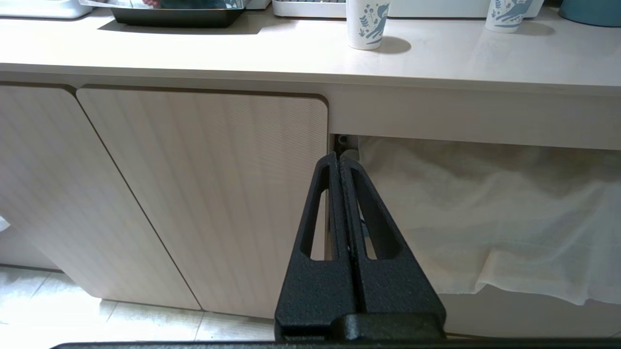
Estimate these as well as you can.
viewer distance to point x=125, y=52 ... 50.6 cm
point x=58, y=28 camera depth ... 59.6 cm
distance from camera to point x=184, y=29 ... 57.6 cm
foreground pick, point x=43, y=321 vs point x=536, y=183 ... point x=536, y=183
point x=459, y=210 distance from viewpoint ... 73.2 cm
point x=459, y=210 to point x=536, y=183 dist ... 16.7 cm
lens-to-point x=260, y=270 distance ... 82.1 cm
